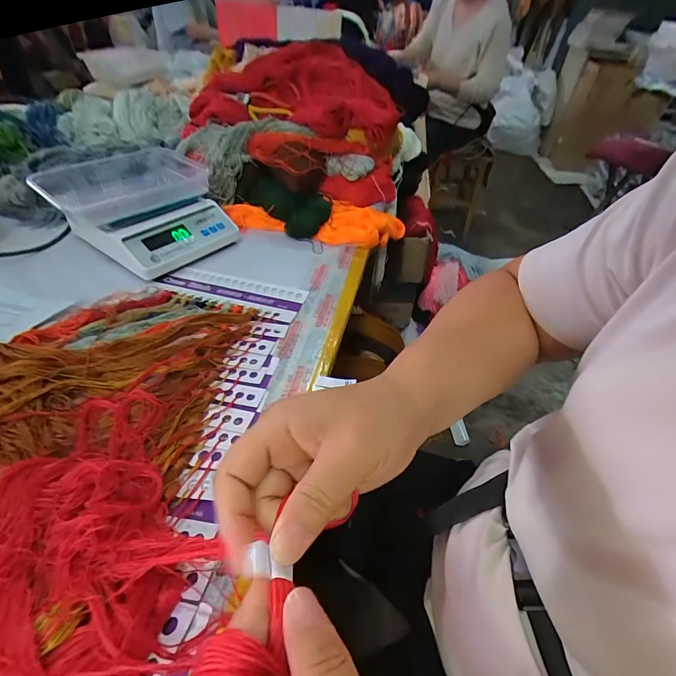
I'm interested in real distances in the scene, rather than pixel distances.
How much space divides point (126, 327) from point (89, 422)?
146 millimetres

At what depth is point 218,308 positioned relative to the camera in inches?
21.27

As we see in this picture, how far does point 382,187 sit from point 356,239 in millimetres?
137

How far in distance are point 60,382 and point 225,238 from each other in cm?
36.2

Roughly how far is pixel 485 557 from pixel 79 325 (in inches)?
20.10

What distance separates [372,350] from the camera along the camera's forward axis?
2.950 feet

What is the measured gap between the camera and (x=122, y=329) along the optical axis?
0.466 meters

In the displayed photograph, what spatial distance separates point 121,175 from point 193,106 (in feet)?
0.672

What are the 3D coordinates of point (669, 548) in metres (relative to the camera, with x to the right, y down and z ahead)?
(0.153, 0.098, 0.174)

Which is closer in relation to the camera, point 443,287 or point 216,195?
point 216,195

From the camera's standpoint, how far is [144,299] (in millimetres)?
536

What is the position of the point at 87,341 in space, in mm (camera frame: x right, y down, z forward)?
(-293, 5, 440)

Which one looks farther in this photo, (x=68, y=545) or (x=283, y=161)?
(x=283, y=161)

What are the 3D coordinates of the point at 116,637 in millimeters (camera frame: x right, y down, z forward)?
(-146, 197, 248)

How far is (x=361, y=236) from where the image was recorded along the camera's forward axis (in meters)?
0.683

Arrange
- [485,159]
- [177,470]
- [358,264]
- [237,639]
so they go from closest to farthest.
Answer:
[237,639] < [177,470] < [358,264] < [485,159]

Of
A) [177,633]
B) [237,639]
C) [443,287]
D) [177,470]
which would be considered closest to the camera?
[237,639]

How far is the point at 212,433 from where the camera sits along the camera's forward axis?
0.397 meters

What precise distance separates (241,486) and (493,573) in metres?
0.239

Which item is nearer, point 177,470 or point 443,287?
point 177,470

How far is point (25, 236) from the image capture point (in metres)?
0.696

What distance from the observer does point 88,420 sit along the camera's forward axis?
36.4cm

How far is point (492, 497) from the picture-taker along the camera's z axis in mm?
340
